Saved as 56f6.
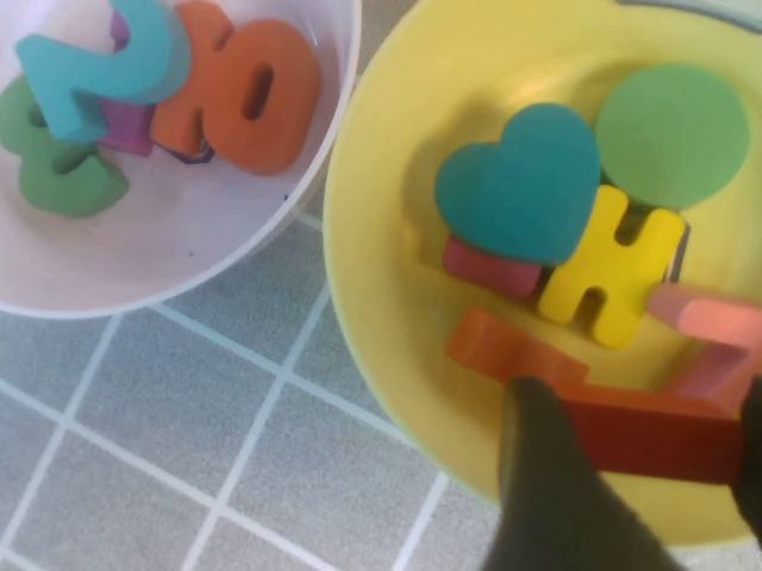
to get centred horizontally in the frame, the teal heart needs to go left.
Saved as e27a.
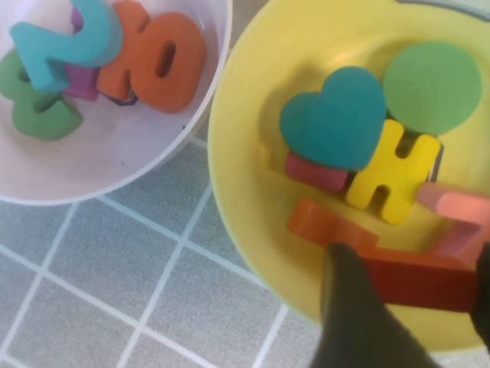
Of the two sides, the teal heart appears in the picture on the right.
